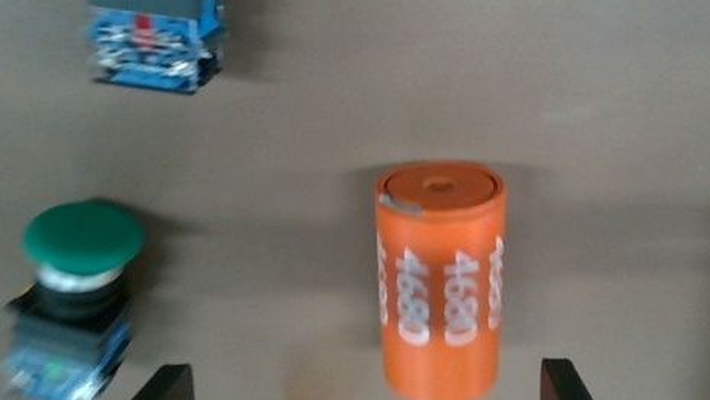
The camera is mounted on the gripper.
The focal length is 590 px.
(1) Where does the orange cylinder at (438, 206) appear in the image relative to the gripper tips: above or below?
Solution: above
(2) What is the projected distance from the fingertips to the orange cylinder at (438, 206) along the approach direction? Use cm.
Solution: 2.9 cm
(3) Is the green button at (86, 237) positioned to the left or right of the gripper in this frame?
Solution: left
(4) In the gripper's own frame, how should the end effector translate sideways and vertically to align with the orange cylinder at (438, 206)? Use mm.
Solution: right by 20 mm, up by 42 mm
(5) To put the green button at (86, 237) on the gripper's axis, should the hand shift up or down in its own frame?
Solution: up
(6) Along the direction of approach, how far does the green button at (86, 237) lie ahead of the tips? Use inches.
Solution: 2.1 in
